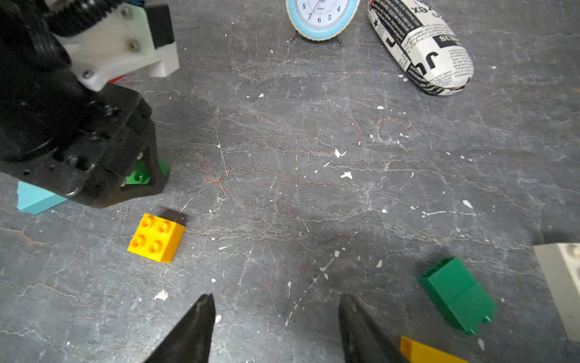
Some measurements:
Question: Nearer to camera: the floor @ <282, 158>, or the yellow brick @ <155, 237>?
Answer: The yellow brick

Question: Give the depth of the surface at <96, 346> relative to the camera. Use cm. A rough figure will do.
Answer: About 16 cm

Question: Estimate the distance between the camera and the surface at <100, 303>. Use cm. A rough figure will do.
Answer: About 17 cm

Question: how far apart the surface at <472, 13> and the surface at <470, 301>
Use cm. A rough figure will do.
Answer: About 34 cm

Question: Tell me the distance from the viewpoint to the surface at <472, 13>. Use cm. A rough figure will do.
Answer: About 30 cm

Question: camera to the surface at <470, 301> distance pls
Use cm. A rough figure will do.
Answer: About 16 cm

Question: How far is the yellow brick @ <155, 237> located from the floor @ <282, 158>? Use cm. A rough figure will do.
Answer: About 13 cm

